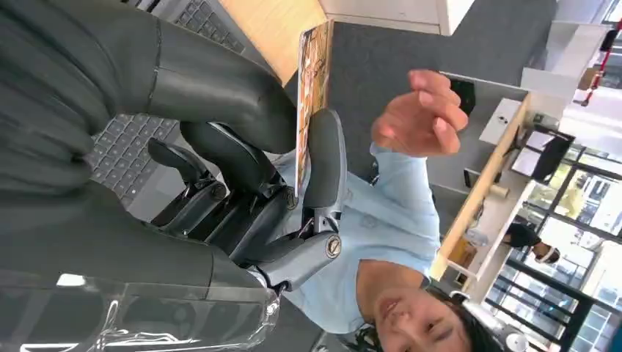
Taking depth into account, the spot at pixel column 546, row 147 and the spot at pixel column 238, row 45 are two hundred thirty-four centimetres apart.
The distance between the lens and the spot at pixel column 173, row 133 is forty-eight centimetres.
Of the spot at pixel column 238, row 45 and the spot at pixel column 481, row 220, the shallower in depth is the spot at pixel column 238, row 45.
The estimated depth of the spot at pixel column 489, row 240 from the camera is two hundred twenty-five centimetres.
In camera coordinates, the spot at pixel column 476, row 95 has a depth of two hundred thirty-eight centimetres.
